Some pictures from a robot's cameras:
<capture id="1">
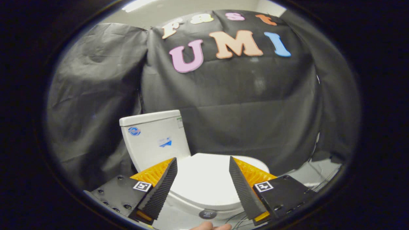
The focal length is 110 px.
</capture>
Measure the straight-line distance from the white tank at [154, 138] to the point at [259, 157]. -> ~722 millimetres
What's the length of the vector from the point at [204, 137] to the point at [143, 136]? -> ~456 millimetres
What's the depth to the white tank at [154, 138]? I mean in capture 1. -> ~456 millimetres
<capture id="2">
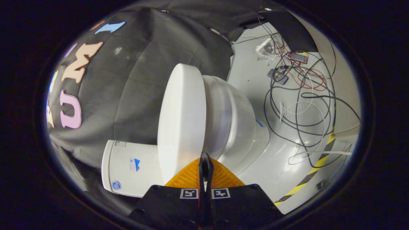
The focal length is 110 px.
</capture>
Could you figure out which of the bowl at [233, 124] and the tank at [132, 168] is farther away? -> the tank
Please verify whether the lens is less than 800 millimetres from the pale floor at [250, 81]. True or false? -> true
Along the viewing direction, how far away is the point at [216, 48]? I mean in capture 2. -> ~722 millimetres
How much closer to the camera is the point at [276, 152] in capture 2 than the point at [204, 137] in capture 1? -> 377 millimetres
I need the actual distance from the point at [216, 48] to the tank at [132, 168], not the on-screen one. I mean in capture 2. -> ~1050 millimetres
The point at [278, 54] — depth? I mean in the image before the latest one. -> ~545 millimetres
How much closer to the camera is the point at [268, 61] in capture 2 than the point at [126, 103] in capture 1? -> 140 millimetres
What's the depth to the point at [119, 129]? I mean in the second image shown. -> ~537 millimetres
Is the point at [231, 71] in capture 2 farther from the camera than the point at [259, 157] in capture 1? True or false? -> true
